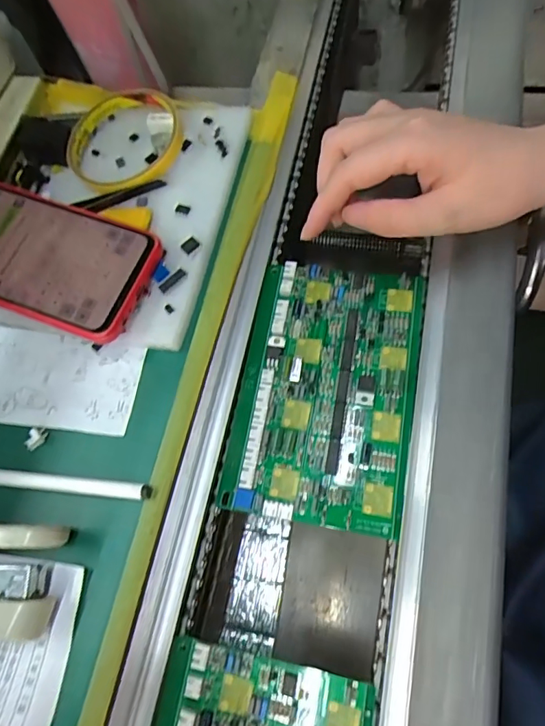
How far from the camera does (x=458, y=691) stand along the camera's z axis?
0.701 ft

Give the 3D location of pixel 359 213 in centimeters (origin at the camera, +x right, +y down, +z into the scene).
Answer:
(4.6, -8.0, 26.0)

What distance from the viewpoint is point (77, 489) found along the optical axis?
263 mm

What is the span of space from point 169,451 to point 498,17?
1.788 feet

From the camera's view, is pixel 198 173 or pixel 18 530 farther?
pixel 198 173

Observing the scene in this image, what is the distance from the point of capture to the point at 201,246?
12.05 inches

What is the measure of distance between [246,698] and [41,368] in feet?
0.710

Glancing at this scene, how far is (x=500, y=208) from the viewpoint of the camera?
0.245m

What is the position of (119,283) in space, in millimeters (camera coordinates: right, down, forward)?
(-91, -47, 290)

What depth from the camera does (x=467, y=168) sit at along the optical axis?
0.235 m

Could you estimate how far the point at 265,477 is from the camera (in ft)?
0.882

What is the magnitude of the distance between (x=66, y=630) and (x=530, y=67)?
0.685 meters

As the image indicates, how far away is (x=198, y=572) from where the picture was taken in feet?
0.846

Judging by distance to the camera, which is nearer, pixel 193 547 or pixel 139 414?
pixel 193 547

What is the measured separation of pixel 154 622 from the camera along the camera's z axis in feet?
0.785

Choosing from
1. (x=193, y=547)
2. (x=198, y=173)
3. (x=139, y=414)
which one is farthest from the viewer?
(x=198, y=173)

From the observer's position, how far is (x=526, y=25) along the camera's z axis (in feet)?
1.672

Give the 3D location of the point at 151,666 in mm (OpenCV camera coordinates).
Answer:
(-57, 143, 230)

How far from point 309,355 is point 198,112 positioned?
20.0cm

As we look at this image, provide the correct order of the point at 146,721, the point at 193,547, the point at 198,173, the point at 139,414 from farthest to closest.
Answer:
1. the point at 198,173
2. the point at 139,414
3. the point at 193,547
4. the point at 146,721

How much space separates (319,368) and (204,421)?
74mm

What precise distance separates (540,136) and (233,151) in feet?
0.605

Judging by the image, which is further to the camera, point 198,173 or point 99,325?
point 198,173
